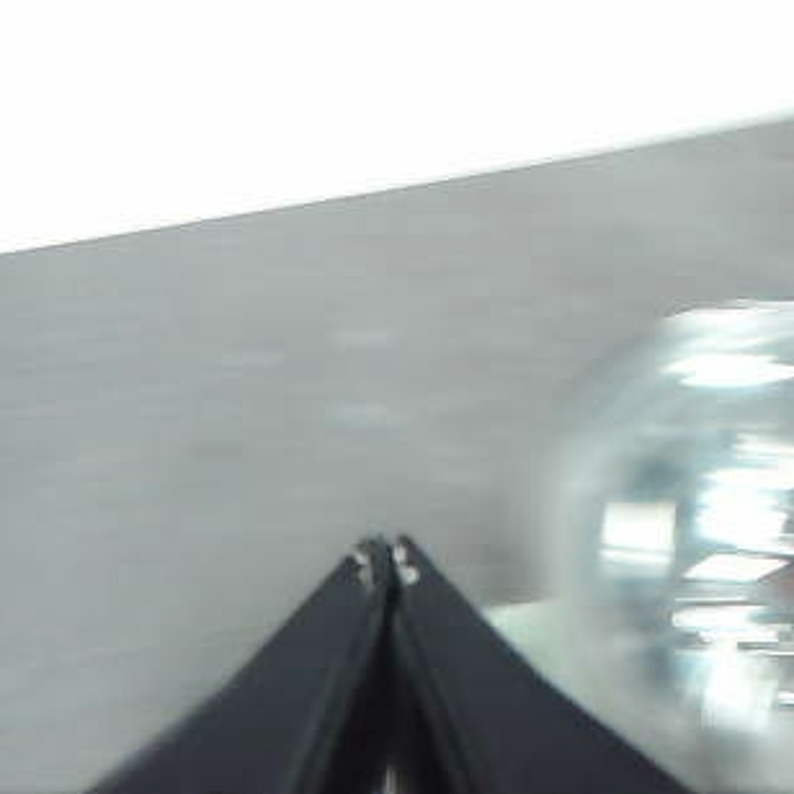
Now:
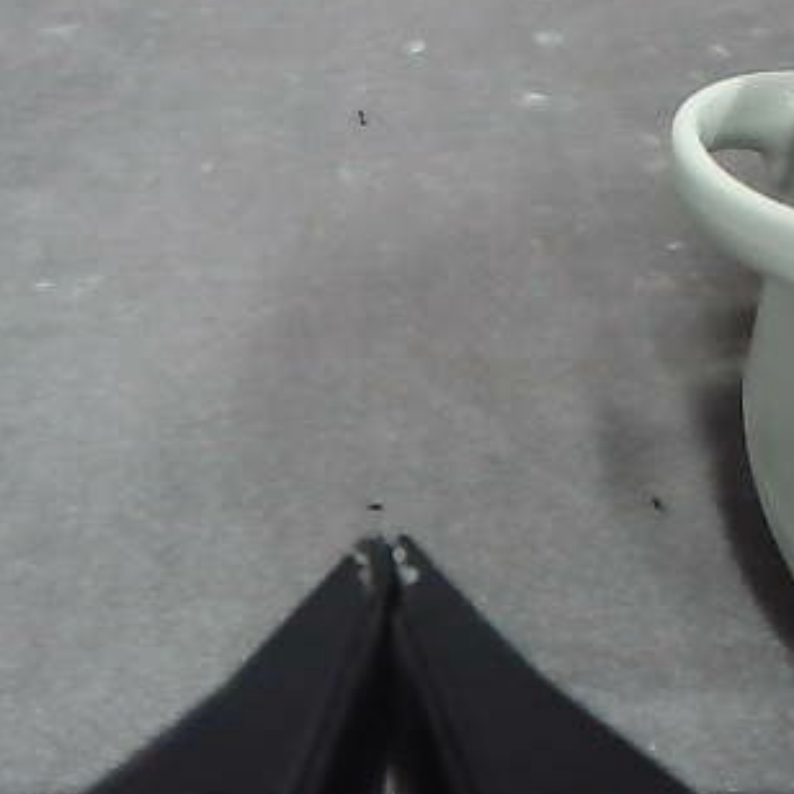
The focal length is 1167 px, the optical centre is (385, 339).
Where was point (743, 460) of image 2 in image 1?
hidden
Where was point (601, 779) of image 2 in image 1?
on the gripper
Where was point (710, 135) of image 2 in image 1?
hidden
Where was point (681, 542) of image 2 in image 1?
out of view
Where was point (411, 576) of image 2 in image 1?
on the gripper
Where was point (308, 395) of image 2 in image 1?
hidden
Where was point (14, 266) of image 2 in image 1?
out of view
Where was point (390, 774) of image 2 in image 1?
on the gripper
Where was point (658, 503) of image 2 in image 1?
out of view
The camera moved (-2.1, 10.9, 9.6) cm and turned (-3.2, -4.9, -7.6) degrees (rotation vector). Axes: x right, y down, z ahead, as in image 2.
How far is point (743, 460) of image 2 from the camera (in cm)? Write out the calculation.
In image 1: hidden, so can't triangulate
Depth ≈ 31.7 cm
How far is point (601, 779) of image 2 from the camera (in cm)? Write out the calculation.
In image 1: it moves with the camera, so can't triangulate
Depth ≈ 8.0 cm
